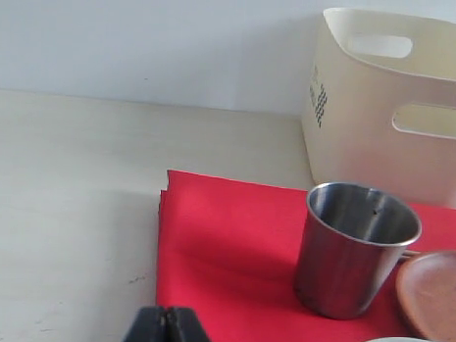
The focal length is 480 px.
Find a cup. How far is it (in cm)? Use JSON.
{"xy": [352, 249], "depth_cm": 31.6}
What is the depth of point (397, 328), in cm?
36.1
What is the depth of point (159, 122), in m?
0.628
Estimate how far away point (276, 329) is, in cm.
35.0
